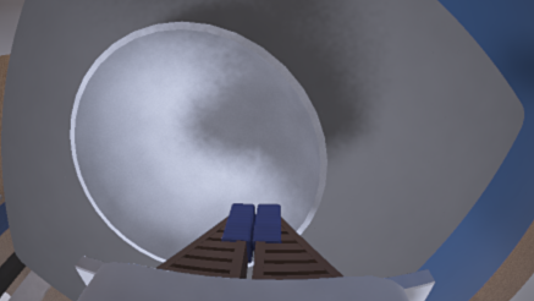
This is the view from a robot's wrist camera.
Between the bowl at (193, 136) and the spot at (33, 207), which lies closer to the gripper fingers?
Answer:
The bowl.
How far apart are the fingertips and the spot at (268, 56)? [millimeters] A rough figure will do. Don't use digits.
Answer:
Sixty-five millimetres.
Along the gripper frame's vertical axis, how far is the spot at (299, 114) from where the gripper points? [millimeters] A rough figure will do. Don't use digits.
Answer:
Up: thirty-eight millimetres.
